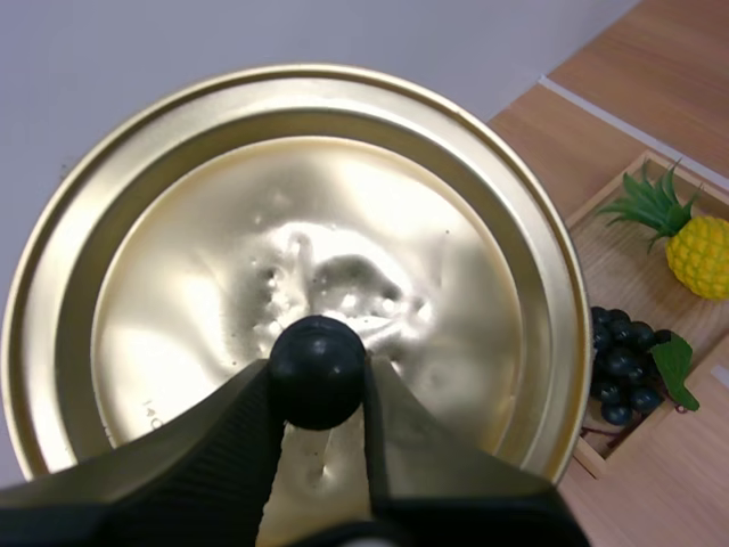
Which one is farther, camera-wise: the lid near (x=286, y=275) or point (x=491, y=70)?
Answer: point (x=491, y=70)
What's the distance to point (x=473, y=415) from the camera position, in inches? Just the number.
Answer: 6
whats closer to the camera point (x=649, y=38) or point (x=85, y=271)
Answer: point (x=85, y=271)
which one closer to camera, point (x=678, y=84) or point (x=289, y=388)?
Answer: point (x=289, y=388)
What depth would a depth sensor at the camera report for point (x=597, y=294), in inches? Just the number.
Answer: 15
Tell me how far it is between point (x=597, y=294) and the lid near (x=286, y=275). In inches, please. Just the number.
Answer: 13
